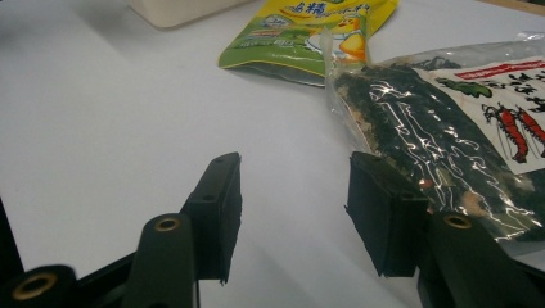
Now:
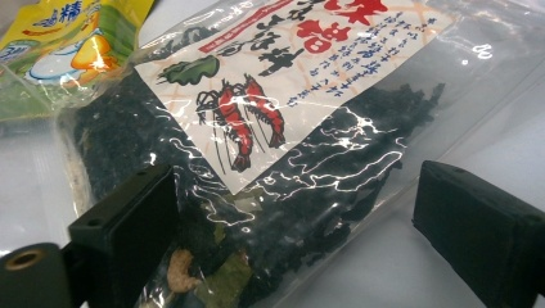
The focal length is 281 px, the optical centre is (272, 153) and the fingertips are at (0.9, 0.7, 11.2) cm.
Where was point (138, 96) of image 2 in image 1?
[422, 89]
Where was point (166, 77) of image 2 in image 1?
[445, 84]
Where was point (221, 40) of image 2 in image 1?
[474, 75]
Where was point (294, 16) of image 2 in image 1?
[543, 79]
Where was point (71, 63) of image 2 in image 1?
[339, 46]
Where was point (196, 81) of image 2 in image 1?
[476, 95]
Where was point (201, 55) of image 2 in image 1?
[461, 79]
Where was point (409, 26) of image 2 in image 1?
out of view
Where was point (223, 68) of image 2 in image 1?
[495, 95]
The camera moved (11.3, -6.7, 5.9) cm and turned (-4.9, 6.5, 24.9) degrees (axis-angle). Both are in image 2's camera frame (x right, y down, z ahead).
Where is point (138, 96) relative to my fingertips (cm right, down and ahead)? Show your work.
Same point in image 1: (422, 89)
Lens distortion: small
Corrected for the turn = (422, 89) rotated by (4.9, -6.5, -24.9) degrees = (344, 17)
Disparity in x = 344 − 138 = 206 px
Pixels from centre = 344 − 272 = 72 px
Depth = (focal length × move right − pixels from centre × move ahead) / disparity = (281 × 11.3 − 72 × 5.9) / 206 = (3175.3 − 424.8) / 206 = 2750.5 / 206 = 13.4 cm
Right of the camera = (x − centre x) × depth / focal length = (138 − 272) × 13.4 / 281 = -6.4 cm
Down from the camera = (y − centre y) × depth / focal length = (96 − 153) × 13.4 / 281 = -2.7 cm
From the fingertips = (right, down, depth) − fingertips = (-6.4, -2.7, 13.4) − (0.9, 0.7, 11.2) = (-7.3, -3.4, 2.2) cm
Between the fingers? no
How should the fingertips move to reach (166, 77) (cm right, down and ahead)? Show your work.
Same point in image 1: (445, 84)
Lens distortion: small
Corrected for the turn = (445, 84) rotated by (4.9, -6.5, -24.9) degrees = (362, 4)
Disparity in x = 362 − 166 = 196 px
Pixels from centre = 362 − 272 = 90 px
Depth = (focal length × move right − pixels from centre × move ahead) / disparity = (281 × 11.3 − 90 × 5.9) / 196 = (3175.3 − 531) / 196 = 2644.3 / 196 = 13.5 cm
Right of the camera = (x − centre x) × depth / focal length = (166 − 272) × 13.5 / 281 = -5.1 cm
Down from the camera = (y − centre y) × depth / focal length = (77 − 153) × 13.5 / 281 = -3.7 cm
From the fingertips = (right, down, depth) − fingertips = (-5.1, -3.7, 13.5) − (0.9, 0.7, 11.2) = (-6.0, -4.4, 2.3) cm
Between the fingers? no
